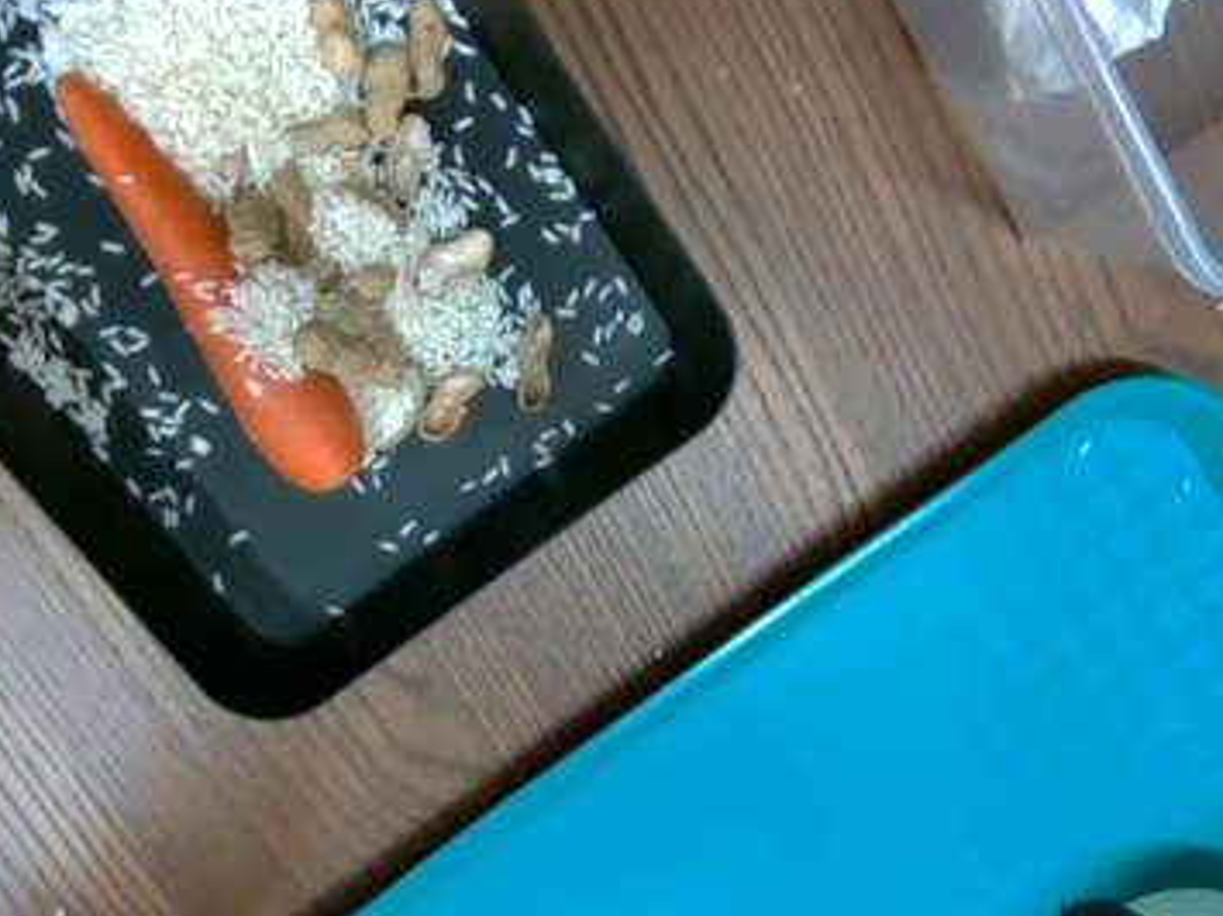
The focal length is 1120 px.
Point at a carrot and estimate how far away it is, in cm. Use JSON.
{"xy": [297, 411], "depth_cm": 32.3}
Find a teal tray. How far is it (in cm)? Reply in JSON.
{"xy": [1066, 711], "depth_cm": 39.9}
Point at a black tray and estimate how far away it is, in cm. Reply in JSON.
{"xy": [284, 583], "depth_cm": 36.3}
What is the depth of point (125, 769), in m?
0.378
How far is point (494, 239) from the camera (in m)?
0.338
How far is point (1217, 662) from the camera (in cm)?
39.9
